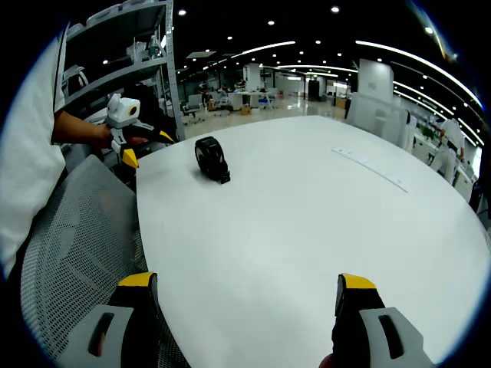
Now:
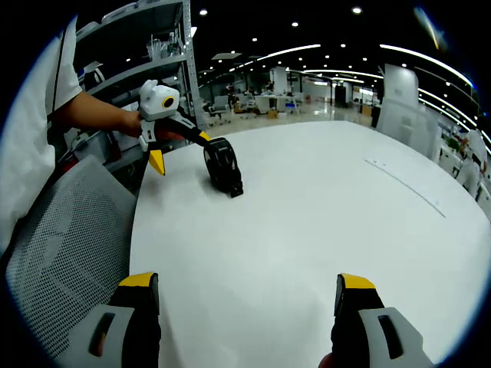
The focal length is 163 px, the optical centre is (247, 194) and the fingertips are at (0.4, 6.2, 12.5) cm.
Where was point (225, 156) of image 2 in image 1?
[215, 151]
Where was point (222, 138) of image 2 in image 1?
[210, 137]
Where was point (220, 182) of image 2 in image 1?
[211, 173]
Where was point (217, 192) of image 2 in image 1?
[208, 181]
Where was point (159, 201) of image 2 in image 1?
[156, 193]
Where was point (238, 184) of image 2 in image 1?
[226, 173]
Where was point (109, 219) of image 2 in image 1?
[114, 210]
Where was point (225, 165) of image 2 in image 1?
[215, 159]
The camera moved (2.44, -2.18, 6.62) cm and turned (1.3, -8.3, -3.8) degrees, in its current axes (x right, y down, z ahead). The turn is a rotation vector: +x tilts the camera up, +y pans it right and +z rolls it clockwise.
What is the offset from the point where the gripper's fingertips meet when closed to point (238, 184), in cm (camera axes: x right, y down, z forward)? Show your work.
In image 1: (226, 173)
Lens distortion: small
With the camera's turn undone = (226, 173) rotated by (-1.3, 8.3, 3.8) degrees = (251, 176)
Parallax in x = 251 - 238 = 13 px
Pixels from centre = 251 - 247 = 4 px
Depth = (focal length * move right - pixels from centre * move ahead) / parallax = (163 * 2.44 - 4 * 6.62) / 13 = (397.72 - 26.48) / 13 = 371.24 / 13 = 28.6 cm
Right of the camera = (x - centre x) * depth / focal length = (238 - 247) * 28.6 / 163 = -1.6 cm
Down from the camera = (y - centre y) * depth / focal length = (184 - 194) * 28.6 / 163 = -1.8 cm
Offset = (right, down, depth) - fingertips = (-1.6, -1.8, 28.6) - (0.4, 6.2, 12.5) = (-2.0, -8.0, 16.1) cm
Between the fingers? no
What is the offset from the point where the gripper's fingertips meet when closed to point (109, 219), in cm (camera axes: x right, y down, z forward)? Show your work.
In image 1: (114, 210)
Lens distortion: too large to triangulate
Depth ~ 21.3 cm
Right of the camera ~ -25.1 cm
Down from the camera ~ 4.5 cm
Offset = (right, down, depth) - fingertips = (-25.1, 4.5, 21.3) - (0.4, 6.2, 12.5) = (-25.5, -1.7, 8.8) cm
Between the fingers? no
